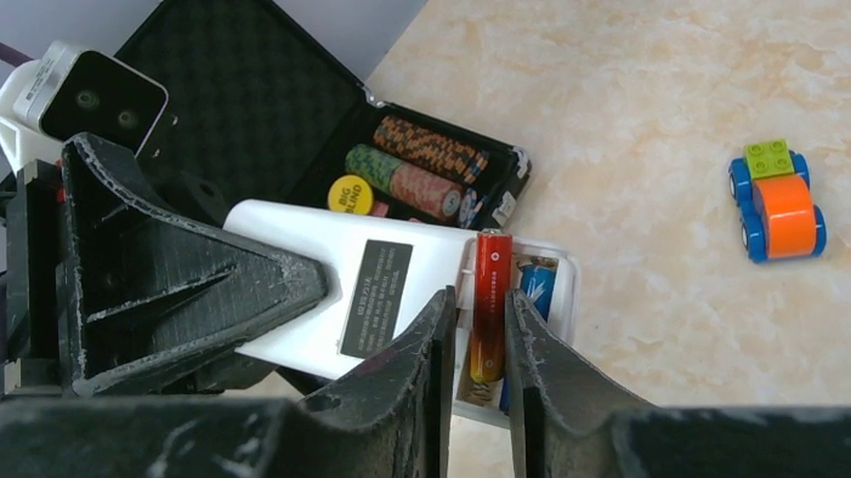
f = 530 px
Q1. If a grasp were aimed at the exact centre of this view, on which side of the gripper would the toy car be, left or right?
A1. Right.

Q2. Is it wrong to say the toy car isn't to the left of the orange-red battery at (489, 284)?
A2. No.

